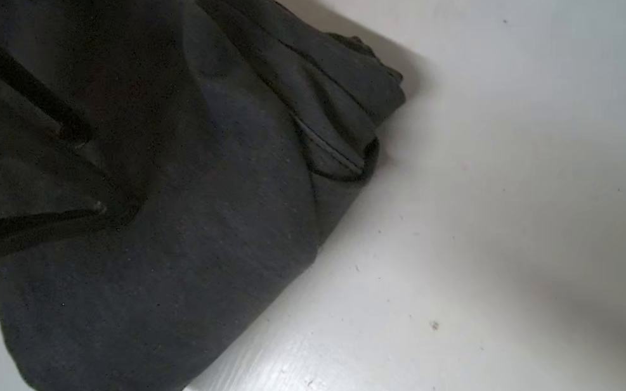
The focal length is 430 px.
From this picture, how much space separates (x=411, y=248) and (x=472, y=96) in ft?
0.267

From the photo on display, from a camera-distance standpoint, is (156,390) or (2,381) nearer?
(156,390)

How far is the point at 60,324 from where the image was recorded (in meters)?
0.234

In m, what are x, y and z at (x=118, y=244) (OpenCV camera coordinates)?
(-0.095, 0.023, 0.233)

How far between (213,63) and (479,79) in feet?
0.434

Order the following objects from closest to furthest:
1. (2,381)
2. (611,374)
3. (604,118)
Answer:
(611,374) → (604,118) → (2,381)

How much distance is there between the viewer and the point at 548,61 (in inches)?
7.97

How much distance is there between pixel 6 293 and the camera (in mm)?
250

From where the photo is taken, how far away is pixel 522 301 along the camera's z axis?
18.7cm

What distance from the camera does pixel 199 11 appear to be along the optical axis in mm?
208

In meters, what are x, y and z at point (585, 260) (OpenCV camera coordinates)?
(0.126, 0.028, 0.179)

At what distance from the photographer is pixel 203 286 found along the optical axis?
0.212 meters

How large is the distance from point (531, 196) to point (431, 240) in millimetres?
53

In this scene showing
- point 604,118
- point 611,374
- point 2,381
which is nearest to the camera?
point 611,374

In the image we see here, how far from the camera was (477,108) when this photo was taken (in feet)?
0.698

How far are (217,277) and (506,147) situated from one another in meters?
0.154

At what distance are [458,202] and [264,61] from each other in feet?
0.383

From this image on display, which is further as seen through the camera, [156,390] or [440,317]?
[156,390]

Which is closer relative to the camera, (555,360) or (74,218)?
(555,360)

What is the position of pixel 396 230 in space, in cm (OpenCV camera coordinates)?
(4.5, 1.7, 21.8)

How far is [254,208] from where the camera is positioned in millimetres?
204

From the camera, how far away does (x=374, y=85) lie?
0.683 feet

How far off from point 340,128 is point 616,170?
13.1 cm
